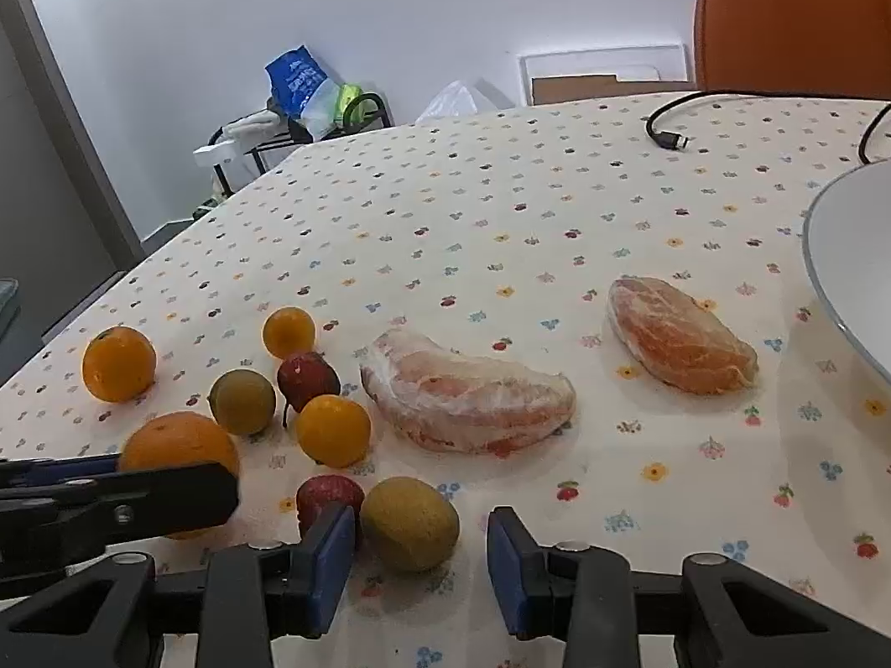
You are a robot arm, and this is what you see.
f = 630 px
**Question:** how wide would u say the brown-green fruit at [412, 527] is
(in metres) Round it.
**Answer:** approx. 0.03 metres

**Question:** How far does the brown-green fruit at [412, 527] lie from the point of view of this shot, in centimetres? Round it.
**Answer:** approx. 16 centimetres

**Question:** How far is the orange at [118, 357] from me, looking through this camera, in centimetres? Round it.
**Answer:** approx. 28 centimetres

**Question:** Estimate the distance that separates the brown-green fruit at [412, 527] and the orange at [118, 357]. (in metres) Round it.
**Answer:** approx. 0.19 metres

